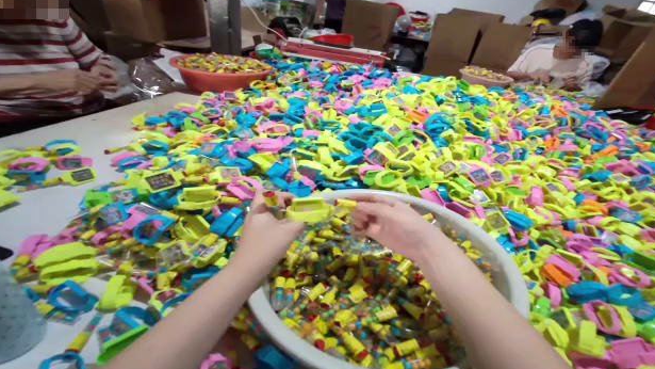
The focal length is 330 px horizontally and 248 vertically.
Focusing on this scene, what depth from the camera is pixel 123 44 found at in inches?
73.47

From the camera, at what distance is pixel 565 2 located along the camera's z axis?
347.1 cm

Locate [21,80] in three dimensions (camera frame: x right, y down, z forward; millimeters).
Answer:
(-752, -353, 897)

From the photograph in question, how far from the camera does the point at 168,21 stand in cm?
170.9

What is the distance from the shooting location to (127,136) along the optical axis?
0.936 m

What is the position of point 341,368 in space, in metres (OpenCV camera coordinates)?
(0.017, 0.210, 0.315)

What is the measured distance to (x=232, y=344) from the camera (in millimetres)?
450

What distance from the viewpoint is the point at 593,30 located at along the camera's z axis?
5.548 feet

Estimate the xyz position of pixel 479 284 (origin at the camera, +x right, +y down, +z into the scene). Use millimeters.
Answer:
(155, 131, 332)

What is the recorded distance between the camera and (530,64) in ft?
6.465

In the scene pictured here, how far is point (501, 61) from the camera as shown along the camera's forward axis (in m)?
2.822

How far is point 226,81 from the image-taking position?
4.097 feet
